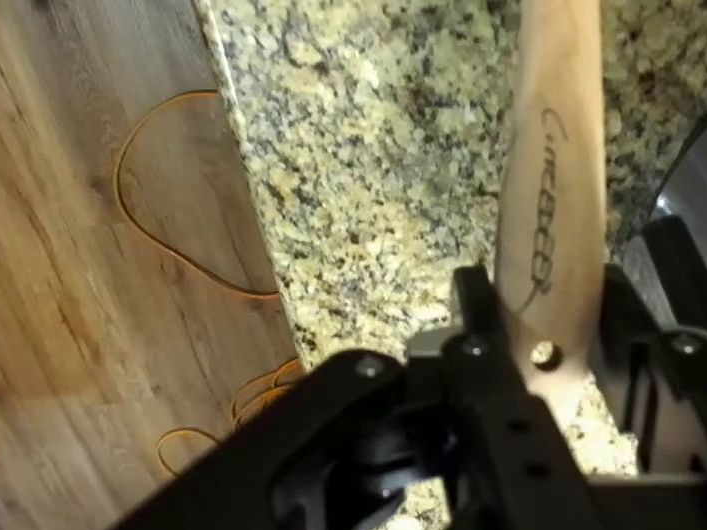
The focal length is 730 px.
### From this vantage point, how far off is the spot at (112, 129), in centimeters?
139.9 cm

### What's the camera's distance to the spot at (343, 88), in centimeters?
37.2 cm

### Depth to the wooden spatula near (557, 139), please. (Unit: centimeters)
14.3 cm

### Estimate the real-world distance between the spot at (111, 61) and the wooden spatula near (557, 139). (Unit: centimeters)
131.5 cm

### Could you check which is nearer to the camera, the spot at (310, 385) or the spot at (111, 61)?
the spot at (310, 385)

